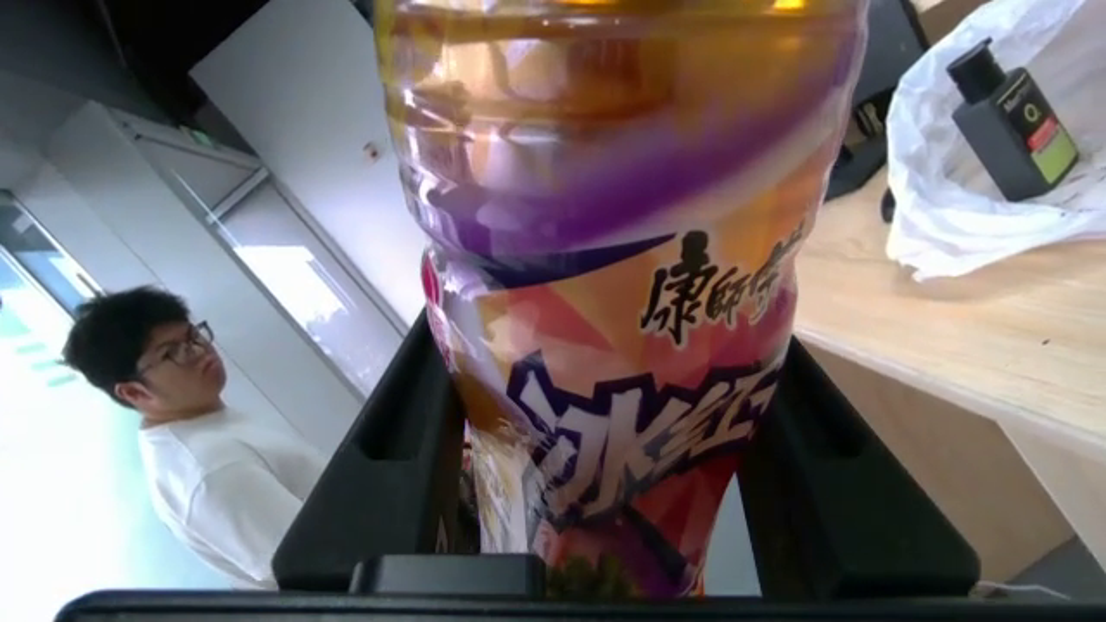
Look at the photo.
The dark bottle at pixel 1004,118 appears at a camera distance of 44.7cm.
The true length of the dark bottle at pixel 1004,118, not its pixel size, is 12.9cm.
